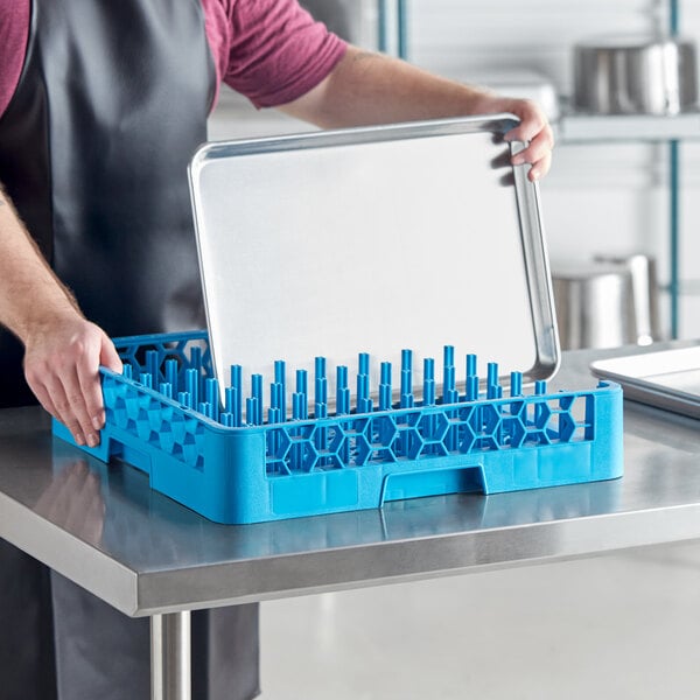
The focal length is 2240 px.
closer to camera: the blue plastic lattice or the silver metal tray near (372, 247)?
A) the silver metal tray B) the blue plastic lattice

B

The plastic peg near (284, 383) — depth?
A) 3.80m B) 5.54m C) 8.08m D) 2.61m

D

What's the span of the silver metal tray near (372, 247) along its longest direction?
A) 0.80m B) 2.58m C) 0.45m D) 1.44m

C

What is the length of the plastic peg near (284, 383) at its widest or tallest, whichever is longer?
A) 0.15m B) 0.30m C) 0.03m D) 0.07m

D

